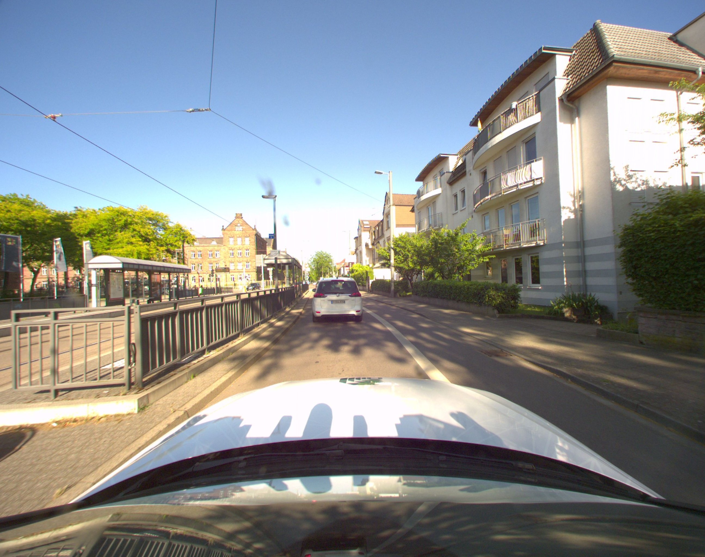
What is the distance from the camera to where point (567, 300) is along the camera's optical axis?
9.76 metres

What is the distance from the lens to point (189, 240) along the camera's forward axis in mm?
40066

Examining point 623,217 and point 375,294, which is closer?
point 623,217

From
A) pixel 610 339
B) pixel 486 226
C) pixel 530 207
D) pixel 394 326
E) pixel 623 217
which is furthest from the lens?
pixel 486 226

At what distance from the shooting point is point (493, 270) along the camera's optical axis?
15.4 m

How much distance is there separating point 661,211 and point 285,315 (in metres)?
10.6

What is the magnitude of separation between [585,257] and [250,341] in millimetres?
12937

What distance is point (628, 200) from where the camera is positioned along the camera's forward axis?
9901mm

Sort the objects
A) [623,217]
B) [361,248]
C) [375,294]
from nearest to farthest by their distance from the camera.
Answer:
[623,217]
[375,294]
[361,248]

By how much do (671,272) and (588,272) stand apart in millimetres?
7478

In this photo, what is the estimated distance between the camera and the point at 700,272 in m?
4.17

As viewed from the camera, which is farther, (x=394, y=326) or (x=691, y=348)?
(x=394, y=326)

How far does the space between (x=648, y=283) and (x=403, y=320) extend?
20.4 ft

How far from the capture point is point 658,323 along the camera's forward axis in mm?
4771

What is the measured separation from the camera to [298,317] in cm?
1037

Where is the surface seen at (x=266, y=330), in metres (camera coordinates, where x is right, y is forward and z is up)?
(-2.53, 7.36, -1.47)

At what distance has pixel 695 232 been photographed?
420 cm

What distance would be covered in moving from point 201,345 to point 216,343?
1.73ft

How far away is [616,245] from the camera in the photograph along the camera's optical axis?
5.29 m

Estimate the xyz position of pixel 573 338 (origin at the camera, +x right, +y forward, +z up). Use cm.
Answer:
(481, 587, -134)

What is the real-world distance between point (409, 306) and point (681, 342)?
957cm

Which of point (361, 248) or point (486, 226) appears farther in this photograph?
point (361, 248)

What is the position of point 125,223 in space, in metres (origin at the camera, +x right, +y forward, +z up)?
(-31.45, 35.80, 7.12)
